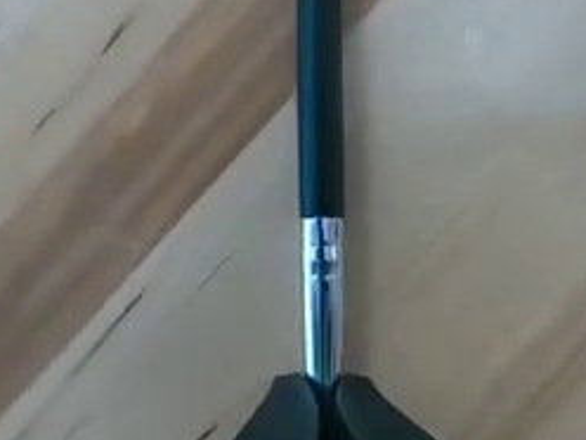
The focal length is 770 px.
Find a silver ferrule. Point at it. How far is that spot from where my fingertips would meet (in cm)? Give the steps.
Where the fingertips would meet: pixel (331, 423), depth ≈ 11.0 cm
Silver ferrule: pixel (320, 230), depth ≈ 8.6 cm
Ahead = object depth − fingertip depth = 8.6 − 11.0 = -2.4 cm
Right of the fingertips ≈ -0.3 cm
Down from the fingertips ≈ -2.6 cm
Straight-line distance = √(ahead² + right² + down²) = √((-2.4)² + (-0.3)² + (-2.6)²) = 3.6 cm
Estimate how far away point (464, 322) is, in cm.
8.6
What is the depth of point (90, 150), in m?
0.087
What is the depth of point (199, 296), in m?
0.089
